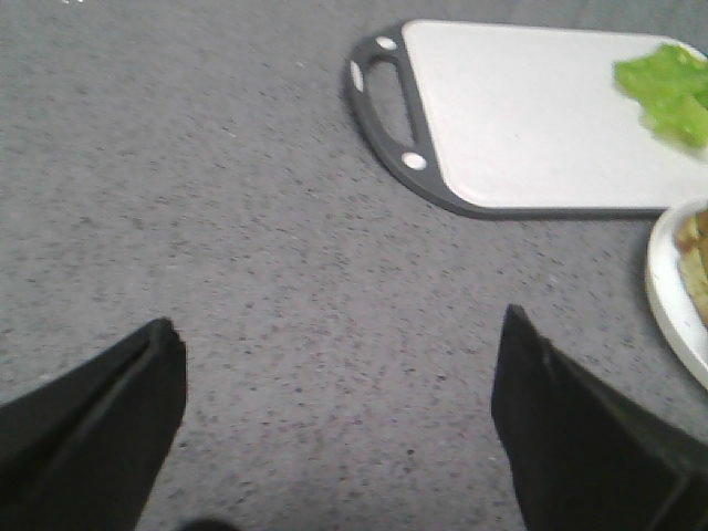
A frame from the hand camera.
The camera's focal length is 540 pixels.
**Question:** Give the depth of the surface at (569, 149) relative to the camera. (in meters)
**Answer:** 0.40 m.

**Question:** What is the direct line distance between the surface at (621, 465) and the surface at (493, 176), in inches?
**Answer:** 12 in.

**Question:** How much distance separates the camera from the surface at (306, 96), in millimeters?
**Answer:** 406 mm.

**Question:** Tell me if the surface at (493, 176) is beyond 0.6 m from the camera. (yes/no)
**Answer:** No.

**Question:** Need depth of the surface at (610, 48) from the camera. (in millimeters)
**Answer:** 508 mm.

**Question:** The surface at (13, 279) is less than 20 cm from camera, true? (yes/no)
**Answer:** No.

